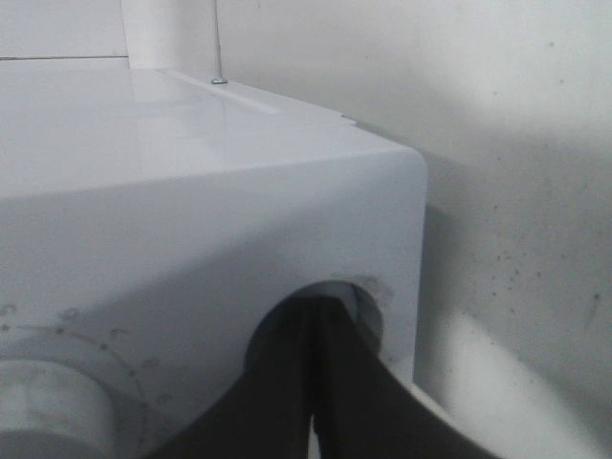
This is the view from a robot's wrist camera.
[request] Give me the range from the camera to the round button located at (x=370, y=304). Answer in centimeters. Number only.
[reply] 11.2
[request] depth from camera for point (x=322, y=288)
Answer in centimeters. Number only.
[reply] 10.5
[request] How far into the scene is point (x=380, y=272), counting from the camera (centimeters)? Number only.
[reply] 11.0
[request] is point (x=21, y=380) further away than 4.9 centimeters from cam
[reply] Yes.
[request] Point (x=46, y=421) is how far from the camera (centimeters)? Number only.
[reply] 7.3
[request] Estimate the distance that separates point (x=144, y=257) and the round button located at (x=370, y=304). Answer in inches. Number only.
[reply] 2.1
